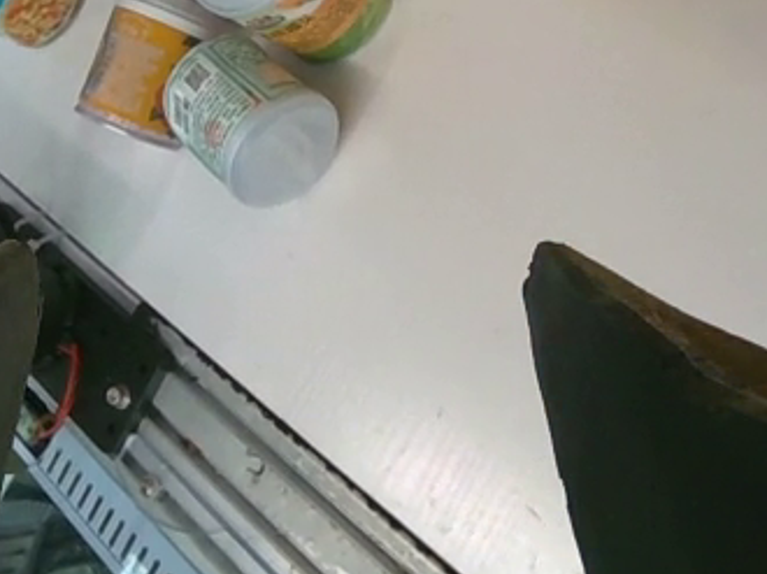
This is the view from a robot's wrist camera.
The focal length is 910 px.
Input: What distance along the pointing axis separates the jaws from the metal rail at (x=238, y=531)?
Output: 0.063 meters
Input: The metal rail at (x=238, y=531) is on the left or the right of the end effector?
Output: left
